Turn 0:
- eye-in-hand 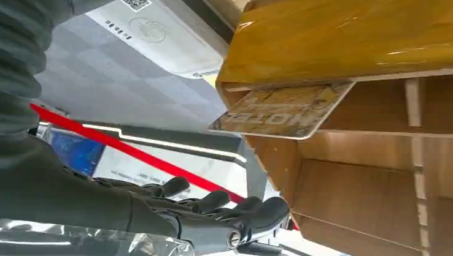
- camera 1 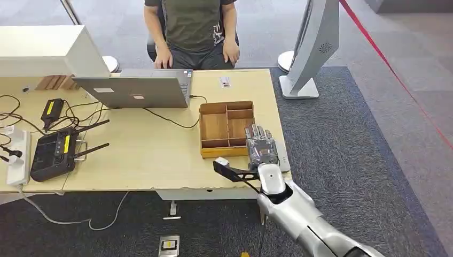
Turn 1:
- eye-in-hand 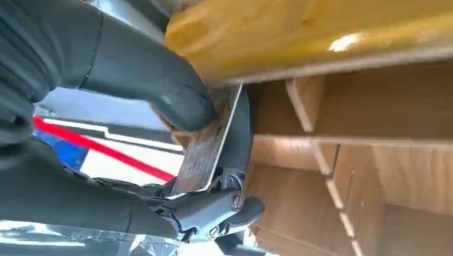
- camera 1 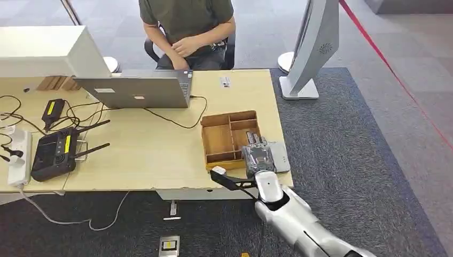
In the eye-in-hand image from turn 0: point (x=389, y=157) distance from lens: 19 centimetres
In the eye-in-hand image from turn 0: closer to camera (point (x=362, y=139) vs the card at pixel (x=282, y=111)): the card at pixel (x=282, y=111)
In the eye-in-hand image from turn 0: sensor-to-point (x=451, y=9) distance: 10 centimetres
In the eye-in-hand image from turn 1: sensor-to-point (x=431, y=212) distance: 20 centimetres
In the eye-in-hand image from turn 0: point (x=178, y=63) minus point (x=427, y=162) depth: 10 centimetres
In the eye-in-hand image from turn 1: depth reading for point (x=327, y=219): 22 centimetres
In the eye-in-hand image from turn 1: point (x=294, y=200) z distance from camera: 25 centimetres
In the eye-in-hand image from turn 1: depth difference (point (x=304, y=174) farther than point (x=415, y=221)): 4 centimetres
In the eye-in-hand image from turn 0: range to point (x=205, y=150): 359 centimetres
